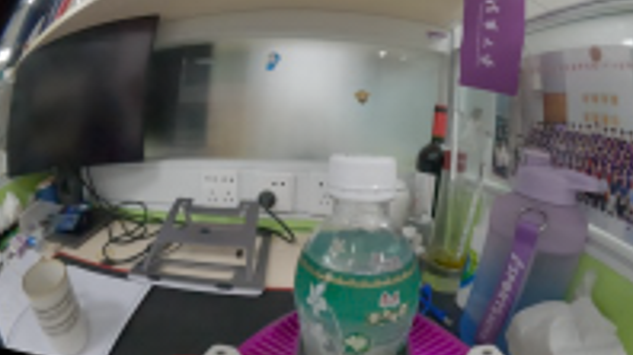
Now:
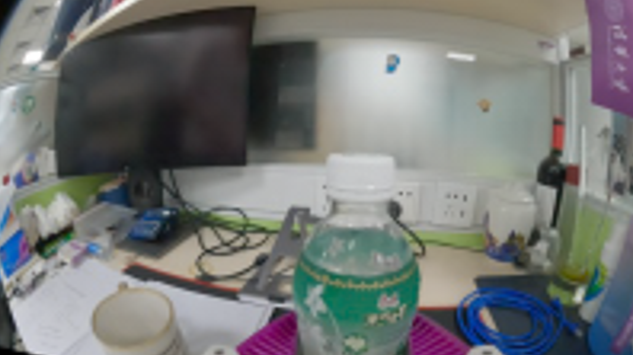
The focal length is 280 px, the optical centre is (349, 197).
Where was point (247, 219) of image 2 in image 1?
[147, 211]
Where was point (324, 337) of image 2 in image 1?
moved
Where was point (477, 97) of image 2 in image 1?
[355, 89]
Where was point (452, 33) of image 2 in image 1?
[334, 30]
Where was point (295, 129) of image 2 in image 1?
[191, 126]
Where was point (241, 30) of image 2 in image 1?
[148, 37]
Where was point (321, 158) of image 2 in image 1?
[208, 152]
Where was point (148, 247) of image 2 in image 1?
[70, 238]
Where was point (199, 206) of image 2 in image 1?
[110, 200]
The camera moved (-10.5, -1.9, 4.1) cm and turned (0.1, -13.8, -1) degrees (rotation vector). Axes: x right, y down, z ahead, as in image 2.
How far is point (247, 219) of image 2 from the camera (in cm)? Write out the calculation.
In image 1: (147, 211)
Lens distortion: too large to triangulate
Depth ~ 56.2 cm
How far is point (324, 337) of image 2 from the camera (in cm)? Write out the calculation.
In image 1: it moved, so can't triangulate
Depth ~ 10.6 cm
